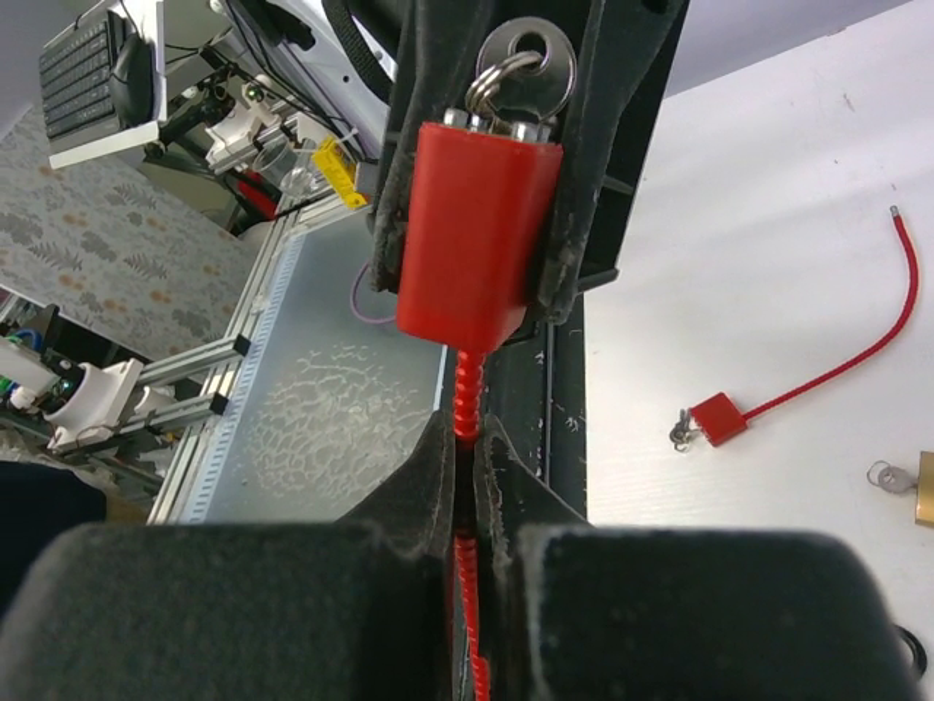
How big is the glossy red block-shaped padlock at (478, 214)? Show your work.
Physical span ≈ 3.2 cm
Edge pixels: (456, 346), (492, 134)
Span in pixels = √((492 − 456)² + (346 − 134)²) = 215 px
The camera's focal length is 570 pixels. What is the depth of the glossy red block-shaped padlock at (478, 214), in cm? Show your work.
Depth = focal length × physical span / span in pixels = 570 × 3.2 / 215 = 8.5 cm
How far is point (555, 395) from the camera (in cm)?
57.0
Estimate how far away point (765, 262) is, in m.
0.522
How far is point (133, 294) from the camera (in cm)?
210.3
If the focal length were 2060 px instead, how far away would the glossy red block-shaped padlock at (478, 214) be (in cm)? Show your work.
Depth = focal length × physical span / span in pixels = 2060 × 3.2 / 215 = 30.7 cm
